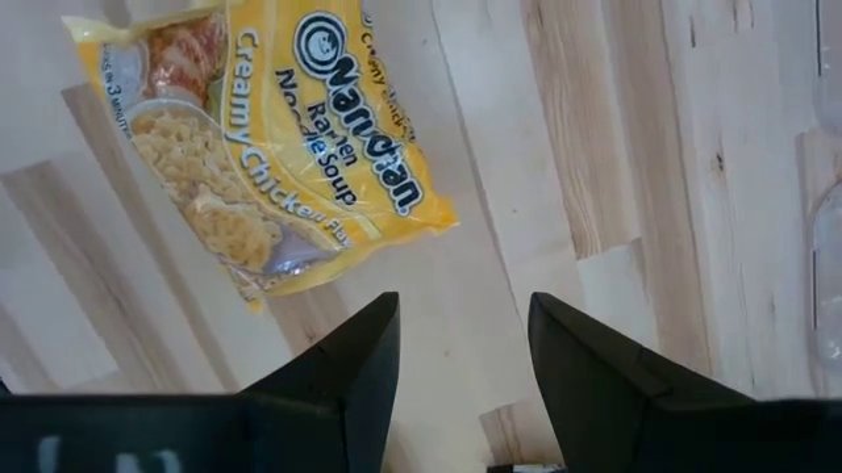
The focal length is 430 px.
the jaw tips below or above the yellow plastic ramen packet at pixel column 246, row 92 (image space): Below.
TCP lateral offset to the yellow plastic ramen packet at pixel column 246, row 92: Left by 8 cm.
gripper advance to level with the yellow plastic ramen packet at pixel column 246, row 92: 7 cm.
